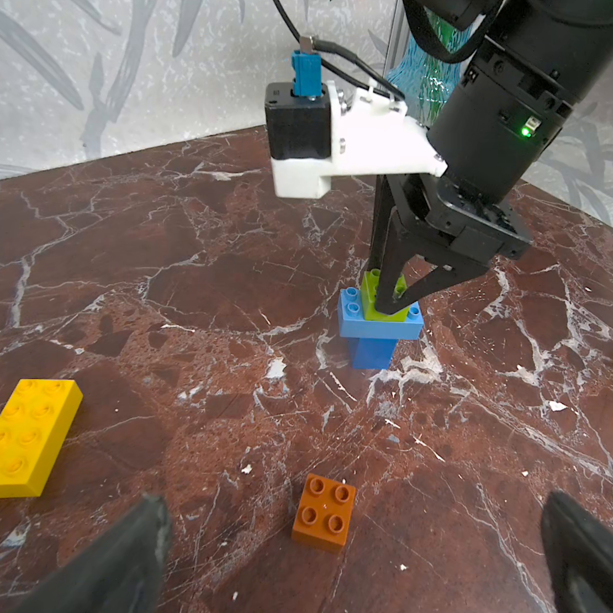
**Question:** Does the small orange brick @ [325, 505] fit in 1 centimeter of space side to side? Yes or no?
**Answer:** no

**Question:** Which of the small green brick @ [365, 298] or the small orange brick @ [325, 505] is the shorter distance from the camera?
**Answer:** small orange brick

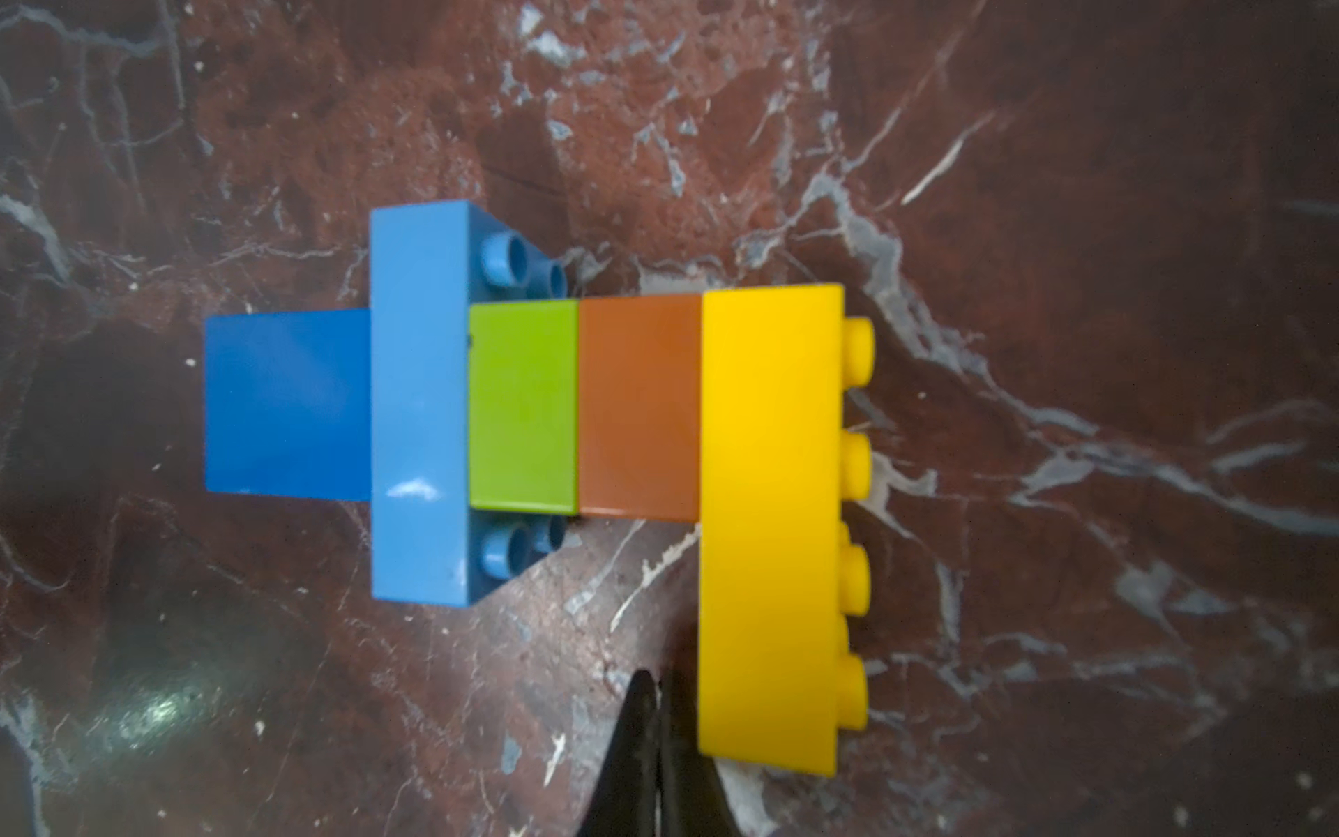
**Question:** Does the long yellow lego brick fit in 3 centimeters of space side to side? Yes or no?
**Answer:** yes

